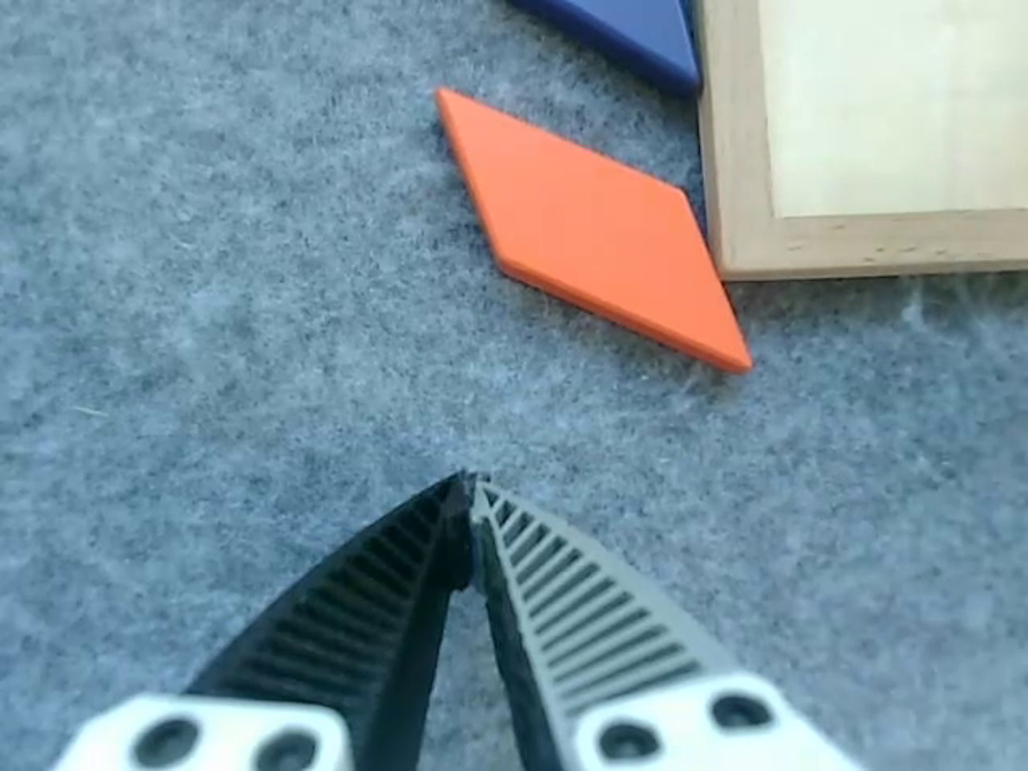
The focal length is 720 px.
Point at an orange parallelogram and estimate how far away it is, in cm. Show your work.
Location: (595, 233)
Opposite edges: (562, 299), (622, 164)
Apparent size = sqrt((622 - 562)**2 + (299 - 164)**2) = 148 px
Actual size ~ 2.7 cm
Depth = focal length * actual size / apparent size = 720 * 2.7 / 148 = 13.1 cm
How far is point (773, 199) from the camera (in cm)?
13.1
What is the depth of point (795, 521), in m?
0.13
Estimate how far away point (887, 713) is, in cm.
12.6
